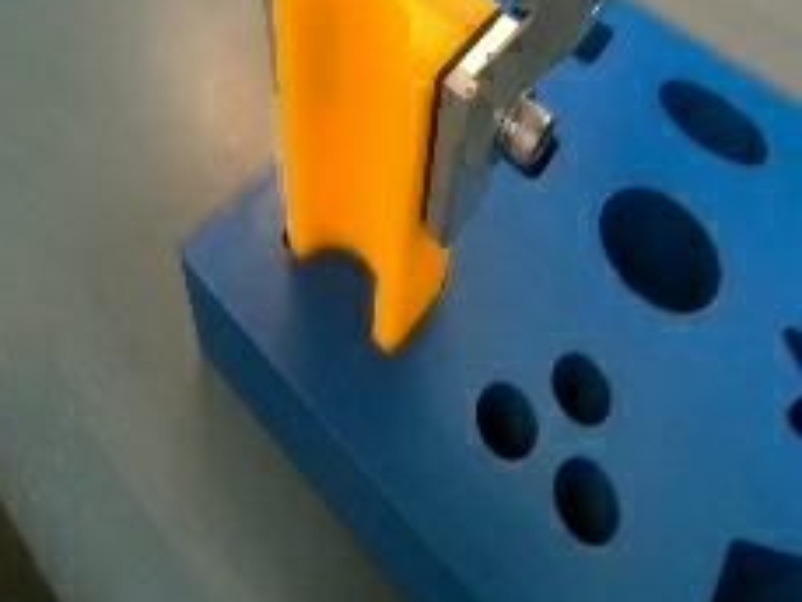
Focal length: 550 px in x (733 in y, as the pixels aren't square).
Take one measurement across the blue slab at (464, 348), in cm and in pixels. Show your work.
True size ≈ 20.3 cm
Opposite edges: (204, 348), (789, 348)
Size in pixels = 789 − 204 = 585 px
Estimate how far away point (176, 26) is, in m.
0.31
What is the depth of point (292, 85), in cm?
14.2
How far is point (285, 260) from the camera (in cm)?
18.7
